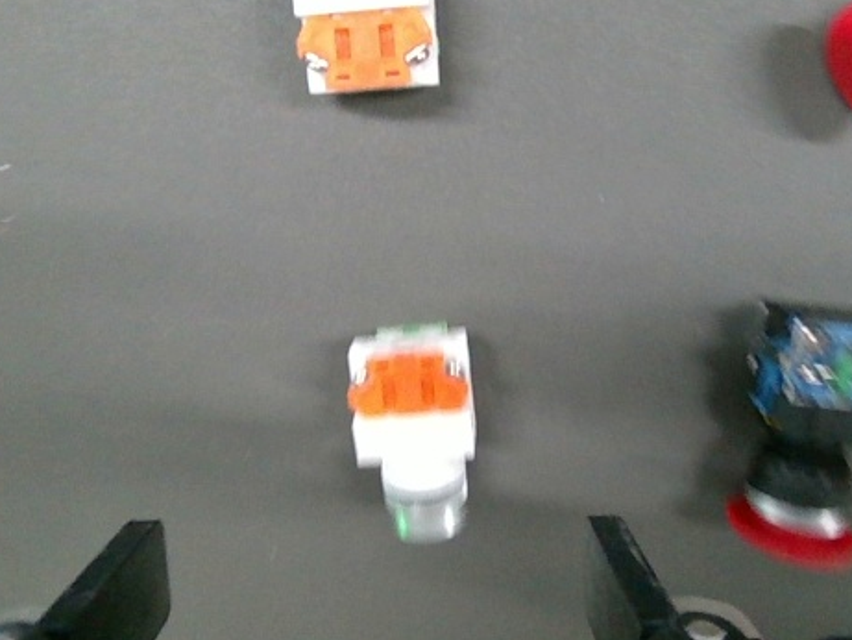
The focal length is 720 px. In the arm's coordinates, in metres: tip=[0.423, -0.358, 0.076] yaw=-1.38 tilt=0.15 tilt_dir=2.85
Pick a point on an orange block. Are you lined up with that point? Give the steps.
Orange block: at (413, 431)
Spot straight below the gripper: (402, 458)
Error right in the picture ≈ 0.004 m
Error up in the picture ≈ 0.008 m
Picture right, in the arm's axes = (cos(yaw), sin(yaw)) = (cos(-1.38), sin(-1.38)) = (0.190, -0.982)
Picture up, in the arm's axes = (-sin(yaw), cos(yaw)) = (0.982, 0.190)
Move = error right × picture right + error up × picture up = 0.004 × (0.190, -0.982) + 0.008 × (0.982, 0.190) = (0.009, -0.002) m
New position = tip + move = (0.423, -0.358) + (0.009, -0.002) = (0.432, -0.360) m
Distance to move = √(0.009² + (-0.002)²) = 0.009 m
Lined up (within 0.02 m)? 0.009 < 0.02, so yes
